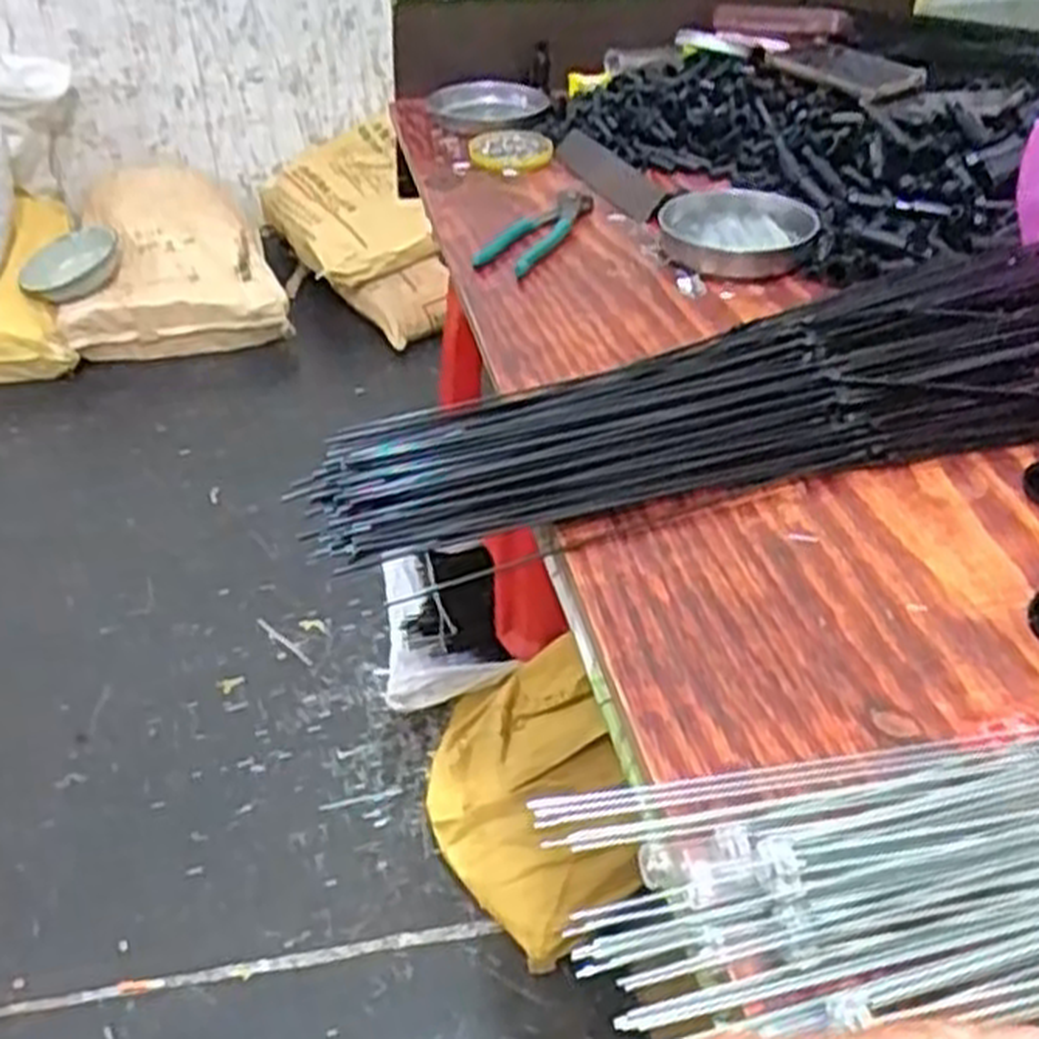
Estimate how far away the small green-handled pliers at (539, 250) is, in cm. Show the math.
Edges: (480, 270), (571, 190)
Real span parallel to the image plane ≈ 10.6 cm
Span in the image = sqrt((571 - 480)^2 + (270 - 190)^2) = 121 px
Focal length ≈ 1080 px
Depth = focal length * real span / span in the image = 1080 * 10.6 / 121 = 94.6 cm
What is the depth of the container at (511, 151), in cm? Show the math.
Edges: (467, 149), (554, 149)
Real span parallel to the image plane ≈ 8.9 cm
Span in the image = 554 - 467 = 87 px
Depth = focal length * real span / span in the image = 1080 * 8.9 / 87 = 110.5 cm
